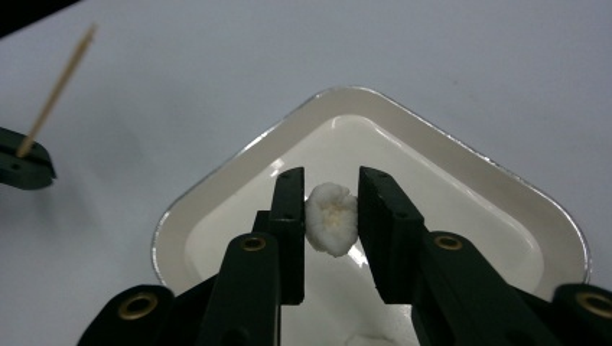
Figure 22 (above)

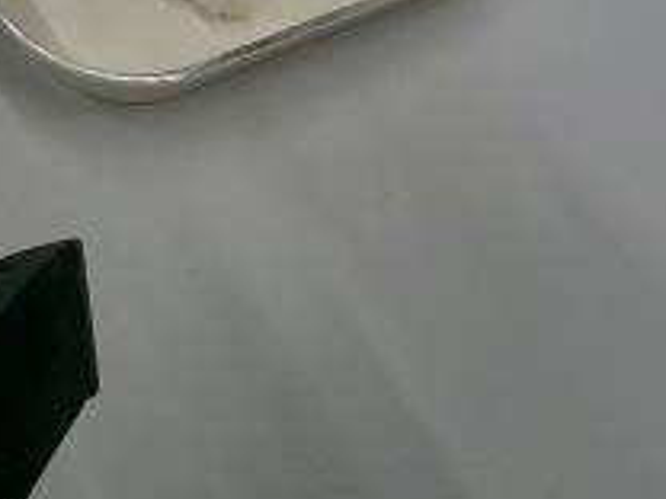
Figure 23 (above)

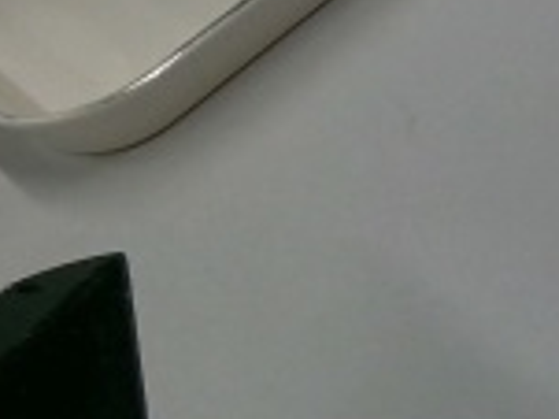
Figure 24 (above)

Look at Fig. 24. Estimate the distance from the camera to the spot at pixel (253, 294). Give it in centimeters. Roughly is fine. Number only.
16
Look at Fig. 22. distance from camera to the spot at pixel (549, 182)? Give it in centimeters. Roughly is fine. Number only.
15
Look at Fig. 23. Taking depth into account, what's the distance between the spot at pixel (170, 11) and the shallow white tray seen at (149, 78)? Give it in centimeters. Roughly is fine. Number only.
4
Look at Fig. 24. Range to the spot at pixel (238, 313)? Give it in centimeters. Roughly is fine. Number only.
15
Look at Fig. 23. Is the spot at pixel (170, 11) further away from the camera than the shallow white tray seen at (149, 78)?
yes
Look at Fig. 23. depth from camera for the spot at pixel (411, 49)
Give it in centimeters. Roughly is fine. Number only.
20
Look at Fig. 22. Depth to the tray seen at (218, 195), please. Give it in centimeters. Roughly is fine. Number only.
17
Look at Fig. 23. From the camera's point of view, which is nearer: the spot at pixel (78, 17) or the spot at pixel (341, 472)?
spot at pixel (341, 472)
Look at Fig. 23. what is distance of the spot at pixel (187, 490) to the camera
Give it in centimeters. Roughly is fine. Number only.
13
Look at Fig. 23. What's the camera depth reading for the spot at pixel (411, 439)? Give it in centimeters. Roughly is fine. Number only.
15
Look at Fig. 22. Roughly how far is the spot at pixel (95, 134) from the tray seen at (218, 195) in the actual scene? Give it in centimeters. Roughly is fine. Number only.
13
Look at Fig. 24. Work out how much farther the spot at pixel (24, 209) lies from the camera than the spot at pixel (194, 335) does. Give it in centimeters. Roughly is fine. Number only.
4
